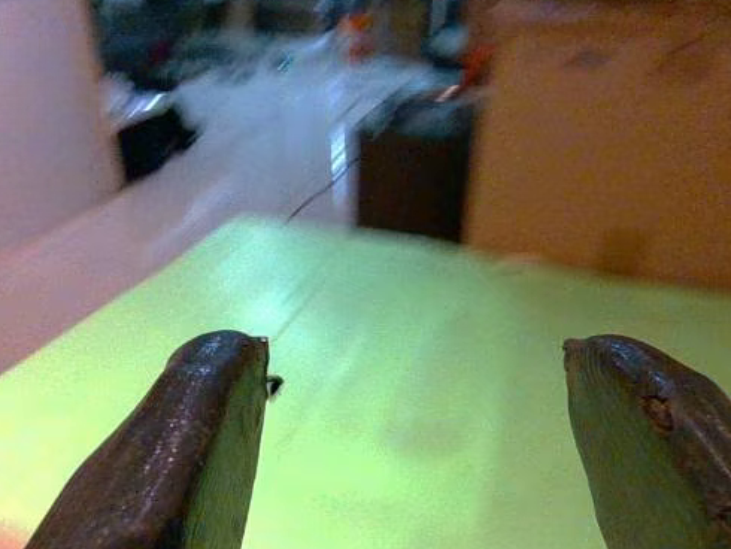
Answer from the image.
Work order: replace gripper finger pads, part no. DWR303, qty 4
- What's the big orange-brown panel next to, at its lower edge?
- It's next to the far edge of the light green surface.
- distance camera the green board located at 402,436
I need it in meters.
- 0.406 m.
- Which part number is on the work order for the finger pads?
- The part number on the work order is DWR303.
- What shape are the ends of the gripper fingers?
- Rounded, tapered tips
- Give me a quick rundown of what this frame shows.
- Two dark gripper fingers are held open over a flat light green surface, with an orange-brown panel at the right and a blurry, cluttered background.
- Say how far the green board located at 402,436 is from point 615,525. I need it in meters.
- 0.332 m.
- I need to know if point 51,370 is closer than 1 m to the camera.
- Yes.
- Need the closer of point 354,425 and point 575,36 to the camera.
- Point 354,425.
